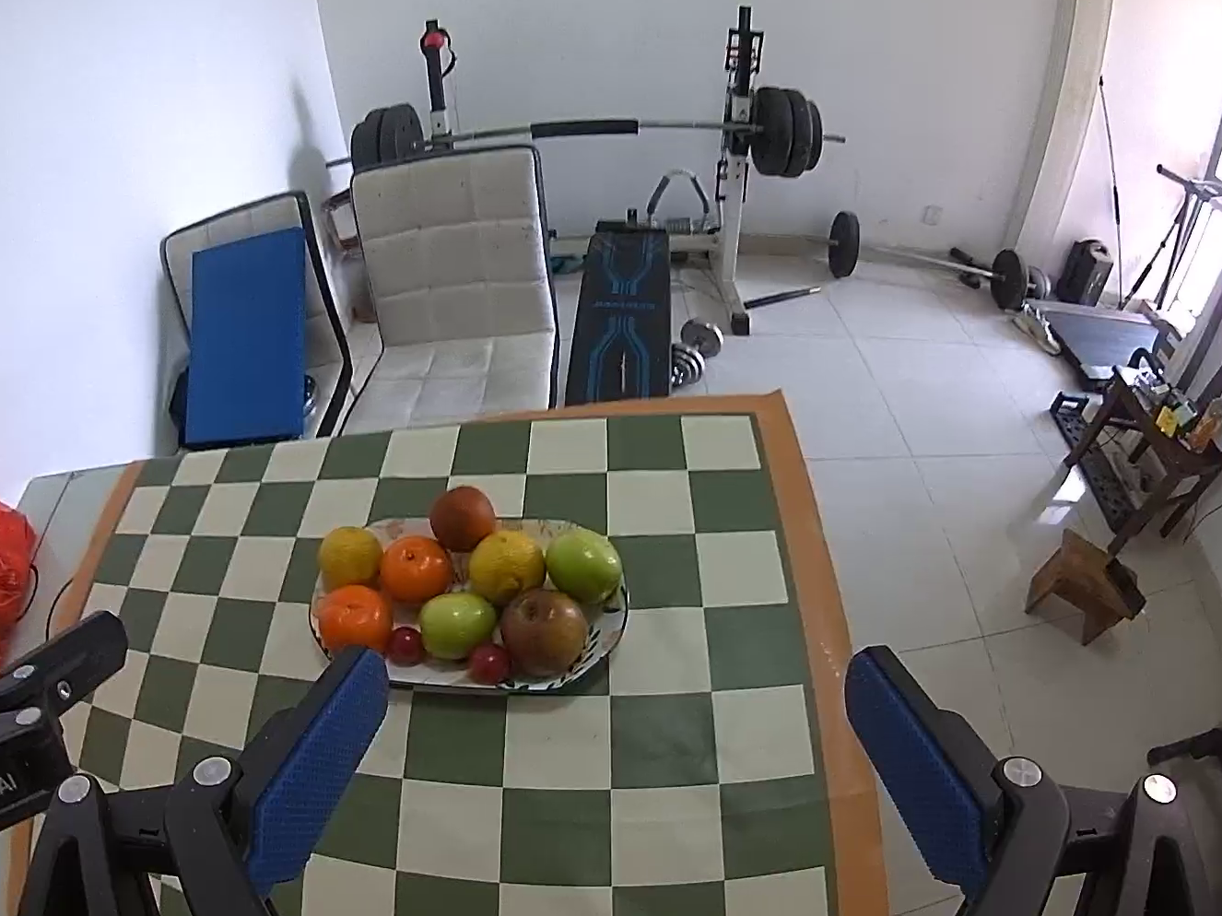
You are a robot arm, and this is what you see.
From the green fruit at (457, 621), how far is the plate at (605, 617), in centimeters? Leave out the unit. 11.5
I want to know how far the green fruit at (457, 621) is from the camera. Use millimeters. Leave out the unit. 401
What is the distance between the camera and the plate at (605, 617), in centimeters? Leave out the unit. 43.6
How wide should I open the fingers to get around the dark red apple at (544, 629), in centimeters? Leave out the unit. 5.9
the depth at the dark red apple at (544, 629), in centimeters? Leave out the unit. 38.5
